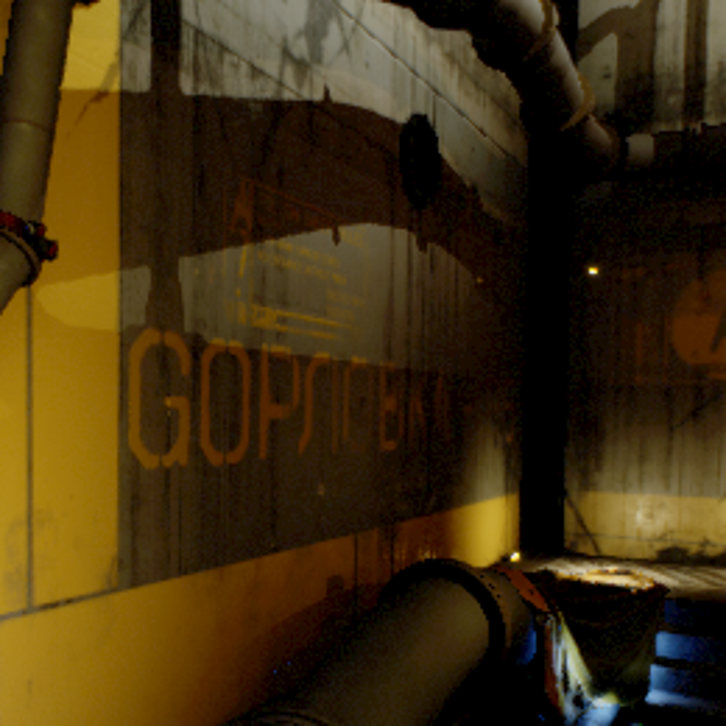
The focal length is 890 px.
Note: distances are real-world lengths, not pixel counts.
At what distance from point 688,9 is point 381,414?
6.95 m

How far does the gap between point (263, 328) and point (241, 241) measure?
1.98 ft

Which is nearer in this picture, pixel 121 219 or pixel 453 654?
pixel 121 219

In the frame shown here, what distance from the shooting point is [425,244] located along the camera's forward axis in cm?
884

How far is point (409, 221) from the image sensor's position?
8.45m

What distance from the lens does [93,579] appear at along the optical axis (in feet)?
14.4

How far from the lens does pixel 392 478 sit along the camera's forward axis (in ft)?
26.4

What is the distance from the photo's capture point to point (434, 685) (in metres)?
5.30

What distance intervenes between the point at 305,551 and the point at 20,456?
2.98m

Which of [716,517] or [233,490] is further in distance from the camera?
[716,517]

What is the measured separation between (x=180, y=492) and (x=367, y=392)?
2730 mm

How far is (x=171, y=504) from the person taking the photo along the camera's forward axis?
5.03 meters

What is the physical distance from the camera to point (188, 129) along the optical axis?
530 centimetres

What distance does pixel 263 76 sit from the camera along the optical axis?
612 cm

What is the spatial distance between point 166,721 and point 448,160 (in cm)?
635

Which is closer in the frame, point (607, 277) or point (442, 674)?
point (442, 674)

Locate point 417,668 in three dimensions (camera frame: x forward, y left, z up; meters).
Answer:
(5.23, -0.30, -1.82)

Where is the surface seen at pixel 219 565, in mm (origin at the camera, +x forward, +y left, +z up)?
(5470, 922, -1290)

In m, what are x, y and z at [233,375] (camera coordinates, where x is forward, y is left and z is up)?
(5.68, 0.86, -0.10)

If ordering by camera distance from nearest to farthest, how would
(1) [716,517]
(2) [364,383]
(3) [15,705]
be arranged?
1. (3) [15,705]
2. (2) [364,383]
3. (1) [716,517]

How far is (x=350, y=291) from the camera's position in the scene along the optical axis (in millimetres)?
7298

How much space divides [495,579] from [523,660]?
1.44 meters

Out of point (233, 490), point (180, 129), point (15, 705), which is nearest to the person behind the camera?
point (15, 705)
